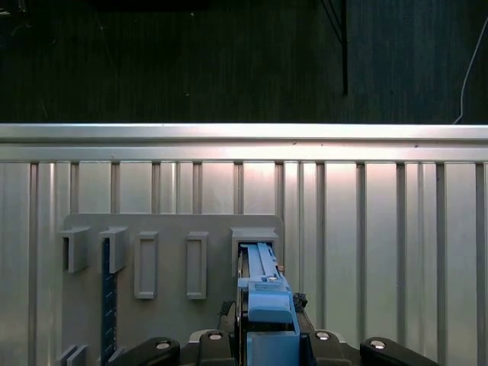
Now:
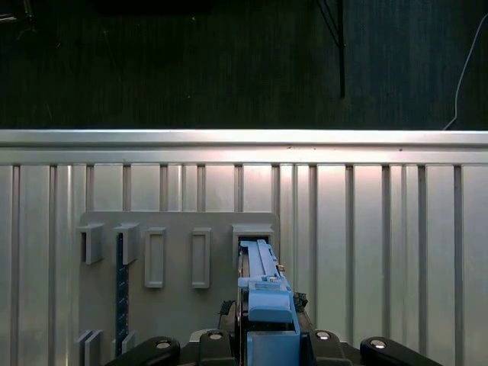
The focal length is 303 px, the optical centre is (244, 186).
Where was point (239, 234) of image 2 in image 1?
[238, 239]
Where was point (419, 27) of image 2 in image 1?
[424, 24]
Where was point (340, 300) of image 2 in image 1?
[350, 312]
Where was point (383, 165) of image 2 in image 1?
[397, 162]
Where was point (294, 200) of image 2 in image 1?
[300, 201]
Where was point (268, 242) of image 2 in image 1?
[270, 246]
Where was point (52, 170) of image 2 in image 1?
[33, 168]
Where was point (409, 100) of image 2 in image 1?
[414, 98]
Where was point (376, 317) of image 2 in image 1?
[390, 330]
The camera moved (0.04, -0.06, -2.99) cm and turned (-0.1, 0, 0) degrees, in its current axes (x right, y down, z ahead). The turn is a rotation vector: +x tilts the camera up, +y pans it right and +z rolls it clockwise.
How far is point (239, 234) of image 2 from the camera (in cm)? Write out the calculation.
Same point in image 1: (238, 239)
Lens distortion: small
With the camera's turn undone = (238, 239) rotated by (0.1, 0, 0) degrees = (238, 238)
Shift in y = 238 − 234 = 4 px, too small to triangulate
Estimated depth ≈ 28.3 cm
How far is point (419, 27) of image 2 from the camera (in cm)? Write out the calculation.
Same point in image 1: (424, 24)
Lens distortion: small
With the camera's turn undone = (424, 24) rotated by (0.1, 0, 0) degrees = (424, 23)
Shift in x = 424 − 419 = 5 px, too small to triangulate
Estimated depth ≈ 118.5 cm
